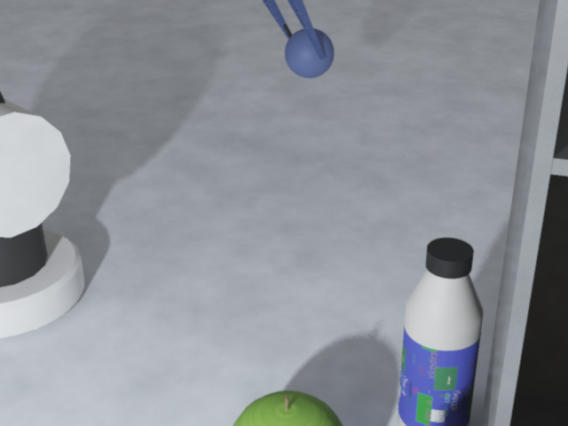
Operator: Compute the norm of the vector from the bottle at x=441, y=340 to the ball at x=308, y=55. In inches, please. Tell me briefly.
Robot: Around 18.3 in.
Operator: Compute the norm of the vector from the surface at x=10, y=232 to the surface at x=539, y=373. In inches, please. Tell me briefly.
Robot: Around 16.8 in.
Operator: Compute the norm of the vector from the surface at x=4, y=243 to the surface at x=502, y=216. In inches, please. Tell me briefly.
Robot: Around 19.7 in.
Operator: Compute the norm of the vector from the surface at x=11, y=176 to the surface at x=259, y=420. In inches, please. Tell me briefly.
Robot: Around 11.4 in.
Operator: Tell which is farther away: the ball at x=308, y=55 or the bottle at x=441, y=340. Tell me briefly.
Robot: I'd go with the ball.
Operator: The surface at x=4, y=243 — depth (inches)? Tell me briefly.
Robot: It's 27.0 in away.
